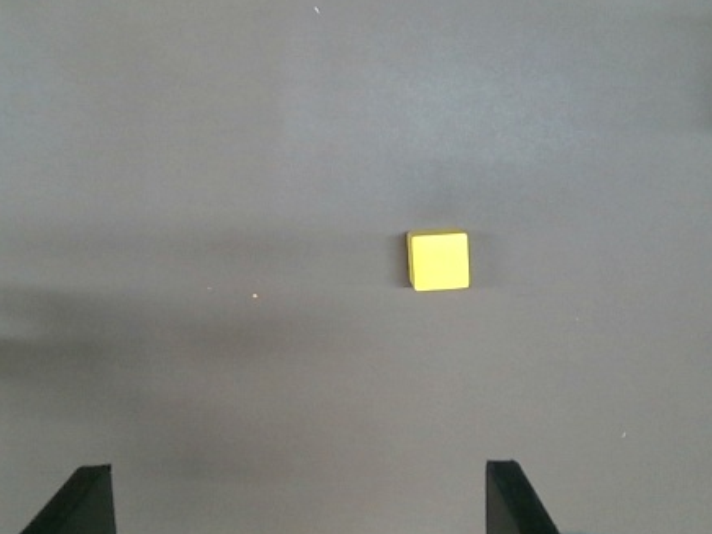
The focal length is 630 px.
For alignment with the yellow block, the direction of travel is right.
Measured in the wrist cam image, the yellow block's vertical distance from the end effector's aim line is 0.5 cm up.
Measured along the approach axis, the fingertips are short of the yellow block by 39.8 cm.
